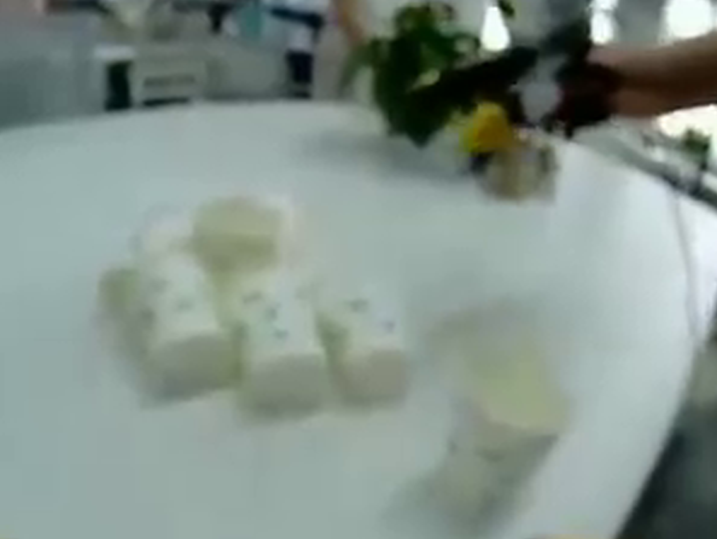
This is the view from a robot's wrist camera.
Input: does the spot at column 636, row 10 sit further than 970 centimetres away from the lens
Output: no
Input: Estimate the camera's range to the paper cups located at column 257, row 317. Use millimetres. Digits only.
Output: 327
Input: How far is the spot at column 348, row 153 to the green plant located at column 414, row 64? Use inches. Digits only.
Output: 8.9
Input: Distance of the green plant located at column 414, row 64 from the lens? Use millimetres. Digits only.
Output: 842
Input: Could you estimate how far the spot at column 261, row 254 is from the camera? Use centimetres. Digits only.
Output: 37.9
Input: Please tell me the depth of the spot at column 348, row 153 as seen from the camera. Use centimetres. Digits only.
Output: 98.3
